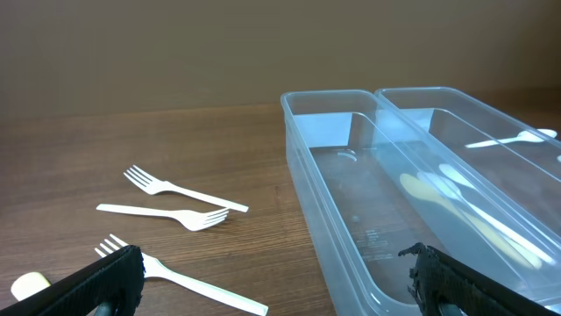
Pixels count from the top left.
Prompt: Determine whether the surface at [457, 131] is positioned at a distance of less than 830 millimetres from the camera.
Response: Yes

Prompt: What's farther from the viewpoint: the surface at [24, 103] or the surface at [284, 292]?
Response: The surface at [24, 103] is deeper.

Prompt: between the surface at [46, 226] and the surface at [436, 51] which is further from camera
Response: I think the surface at [436, 51].

Prompt: From this vantage point, how far off is the surface at [309, 115]?
Response: Looks like 410 millimetres.

Prompt: Estimate depth: the surface at [393, 242].
Response: The depth is 302 millimetres.

Prompt: Compute the norm of the vector from the surface at [393, 242] to the surface at [24, 103].
Response: Roughly 661 millimetres.

